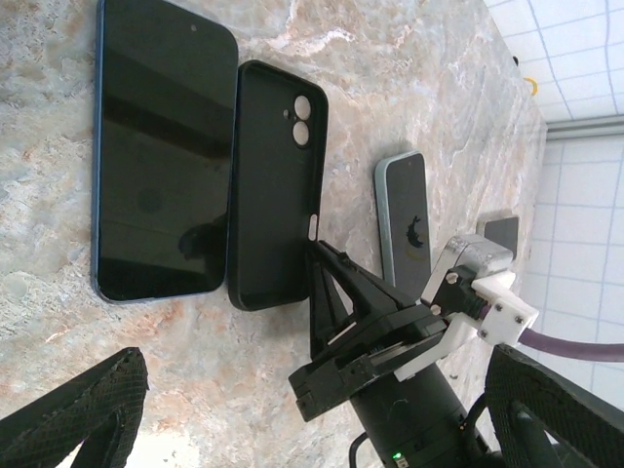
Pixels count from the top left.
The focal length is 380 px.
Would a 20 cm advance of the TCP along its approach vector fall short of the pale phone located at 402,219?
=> yes
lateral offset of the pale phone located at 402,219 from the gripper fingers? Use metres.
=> About 0.081 m to the right.
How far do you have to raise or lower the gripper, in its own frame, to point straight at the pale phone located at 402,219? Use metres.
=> The gripper should go 0.075 m down.
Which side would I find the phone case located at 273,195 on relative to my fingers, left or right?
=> Confirmed: left.
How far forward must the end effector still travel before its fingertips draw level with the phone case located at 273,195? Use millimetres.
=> The phone case located at 273,195 is 164 mm ahead.
